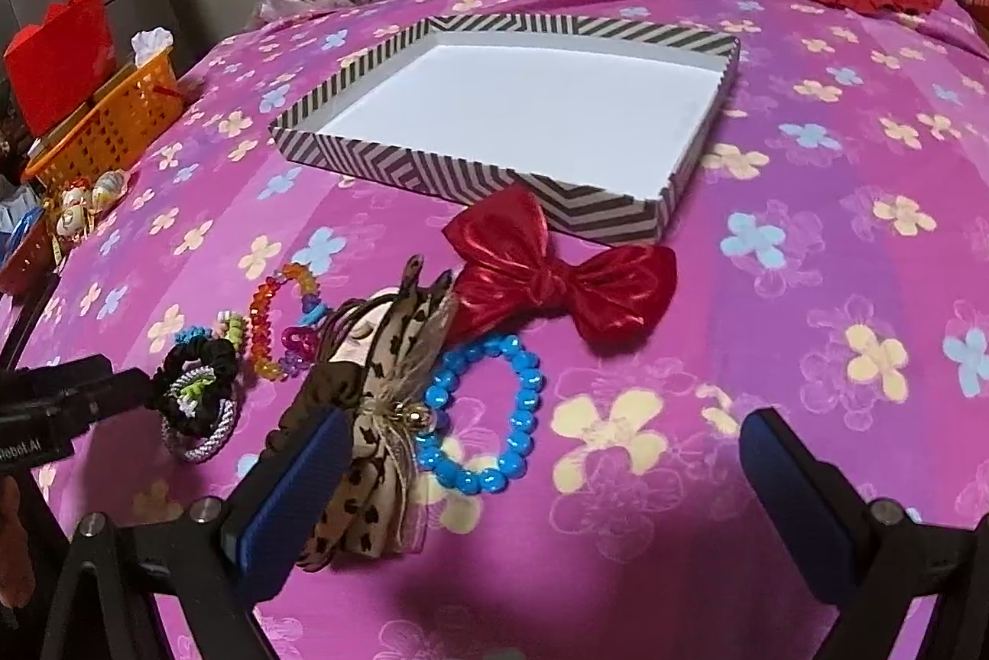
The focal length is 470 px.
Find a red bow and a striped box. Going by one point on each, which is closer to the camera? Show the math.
Red bow: at (616, 295), depth ≈ 19.4 cm
Striped box: at (591, 212), depth ≈ 21.9 cm
Comparison: 19.4 < 21.9
Answer: red bow
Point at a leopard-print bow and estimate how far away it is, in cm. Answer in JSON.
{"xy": [370, 520], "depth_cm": 14.0}
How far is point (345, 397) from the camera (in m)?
0.17
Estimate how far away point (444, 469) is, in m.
0.16
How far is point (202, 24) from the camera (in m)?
1.27
